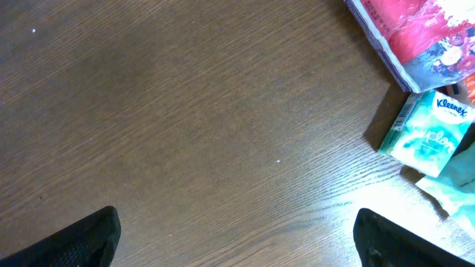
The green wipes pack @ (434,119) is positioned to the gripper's right.
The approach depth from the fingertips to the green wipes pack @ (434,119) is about 0.139 meters.
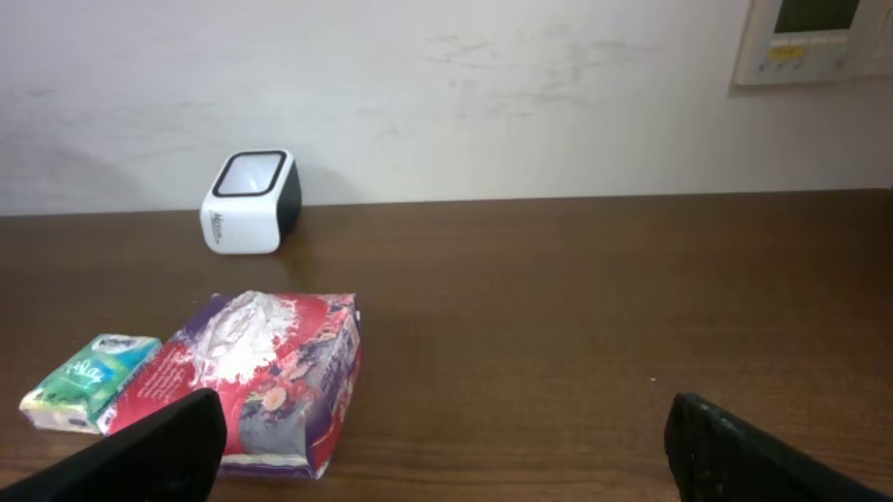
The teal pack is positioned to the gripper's left.
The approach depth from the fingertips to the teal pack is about 0.154 meters.
